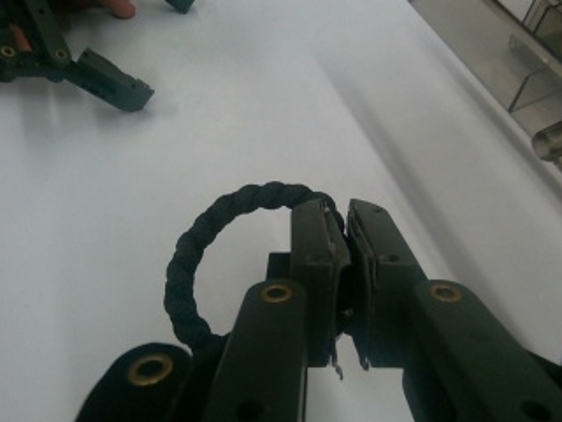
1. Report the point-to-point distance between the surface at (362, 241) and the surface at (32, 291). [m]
0.174
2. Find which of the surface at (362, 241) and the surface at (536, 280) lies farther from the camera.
surface at (536, 280)
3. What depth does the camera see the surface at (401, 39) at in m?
0.247
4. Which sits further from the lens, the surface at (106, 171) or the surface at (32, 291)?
surface at (106, 171)
